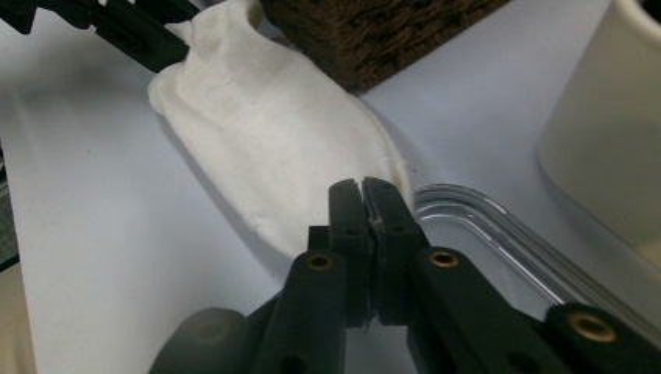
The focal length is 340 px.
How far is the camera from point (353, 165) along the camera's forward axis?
11.8cm

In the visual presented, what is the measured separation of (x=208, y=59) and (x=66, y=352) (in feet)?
0.48

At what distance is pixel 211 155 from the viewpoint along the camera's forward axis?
15.8cm

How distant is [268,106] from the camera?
0.532 feet

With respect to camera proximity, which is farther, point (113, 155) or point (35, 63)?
point (35, 63)

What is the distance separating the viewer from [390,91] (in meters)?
0.18

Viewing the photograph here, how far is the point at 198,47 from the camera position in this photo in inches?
6.80

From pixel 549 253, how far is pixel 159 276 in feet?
0.53

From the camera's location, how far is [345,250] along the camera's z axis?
0.07 meters

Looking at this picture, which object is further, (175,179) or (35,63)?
(35,63)

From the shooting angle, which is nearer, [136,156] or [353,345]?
[353,345]

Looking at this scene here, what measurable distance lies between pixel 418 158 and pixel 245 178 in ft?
0.26

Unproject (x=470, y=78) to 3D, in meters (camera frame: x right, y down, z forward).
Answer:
(0.073, -0.056, 0.176)

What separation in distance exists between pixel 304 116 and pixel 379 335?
9.4 cm

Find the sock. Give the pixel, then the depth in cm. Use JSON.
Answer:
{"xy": [273, 133], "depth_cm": 15.2}

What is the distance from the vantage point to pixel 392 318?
0.247 ft

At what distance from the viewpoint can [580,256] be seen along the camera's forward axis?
12.7 centimetres

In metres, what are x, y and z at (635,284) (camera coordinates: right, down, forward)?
(0.109, 0.035, 0.120)
